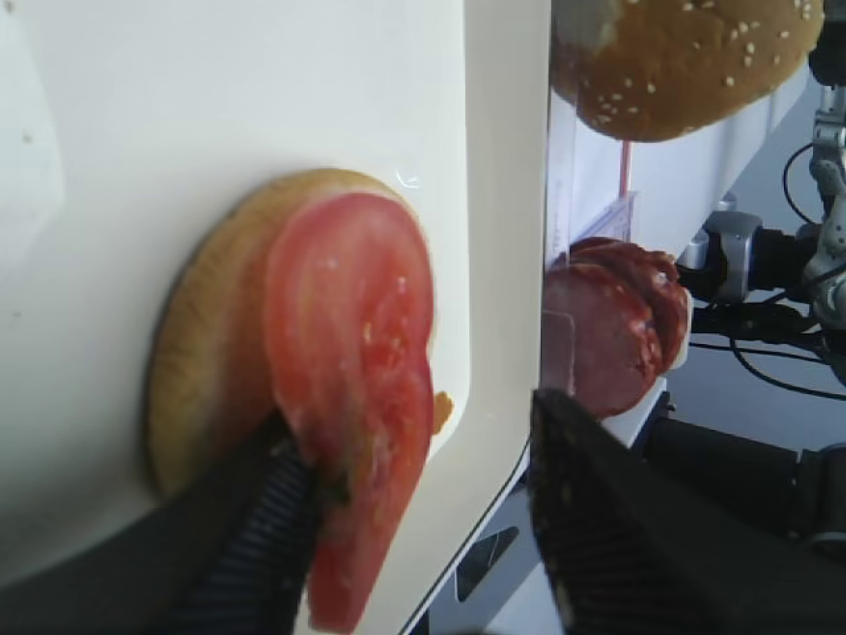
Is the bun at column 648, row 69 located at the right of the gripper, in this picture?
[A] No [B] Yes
[B]
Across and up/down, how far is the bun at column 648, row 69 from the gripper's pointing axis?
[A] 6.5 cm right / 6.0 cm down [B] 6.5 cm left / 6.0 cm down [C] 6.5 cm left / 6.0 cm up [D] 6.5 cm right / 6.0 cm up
[D]
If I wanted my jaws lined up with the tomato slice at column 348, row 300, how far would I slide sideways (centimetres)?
1.4 cm left.
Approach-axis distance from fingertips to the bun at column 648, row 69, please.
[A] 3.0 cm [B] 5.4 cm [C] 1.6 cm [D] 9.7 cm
[D]
